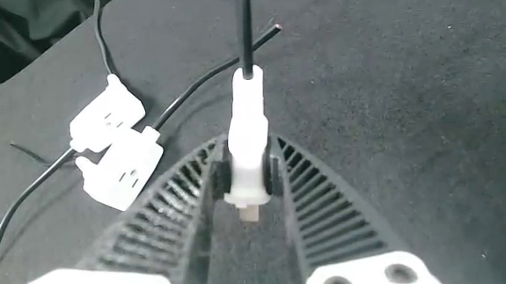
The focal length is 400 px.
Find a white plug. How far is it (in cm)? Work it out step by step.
Location: (114, 180)
Edge pixels: (93, 198), (137, 131)
Apparent size = sqrt((137 - 93)^2 + (198 - 131)^2) = 80 px
True size ≈ 5.0 cm
Distance = focal length * true size / apparent size = 400 * 5.0 / 80 = 25.0 cm
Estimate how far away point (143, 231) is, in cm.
8.8
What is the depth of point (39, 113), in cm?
37.2
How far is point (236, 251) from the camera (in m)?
0.216
